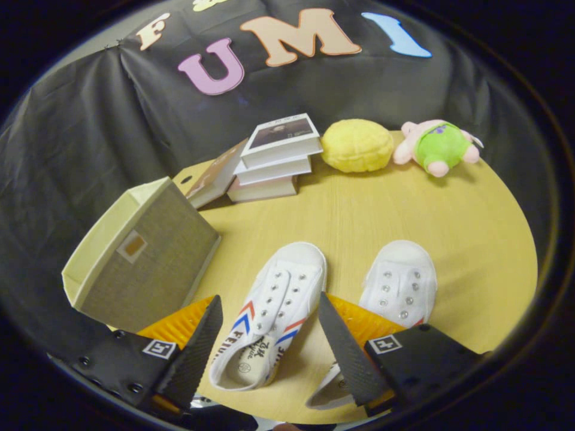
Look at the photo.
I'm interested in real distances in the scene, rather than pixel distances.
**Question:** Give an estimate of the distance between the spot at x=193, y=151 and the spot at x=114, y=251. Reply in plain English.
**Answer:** I'd say 0.916 metres.

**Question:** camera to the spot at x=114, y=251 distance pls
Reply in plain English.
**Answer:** Close to 0.168 metres.

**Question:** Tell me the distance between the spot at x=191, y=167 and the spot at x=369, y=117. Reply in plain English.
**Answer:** It's about 0.845 metres.

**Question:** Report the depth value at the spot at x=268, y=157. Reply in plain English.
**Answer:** It's 0.392 metres away.

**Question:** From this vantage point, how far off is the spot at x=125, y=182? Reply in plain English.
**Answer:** 0.703 metres from the camera.

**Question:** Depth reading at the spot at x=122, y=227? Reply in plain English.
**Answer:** Estimated at 0.185 metres.

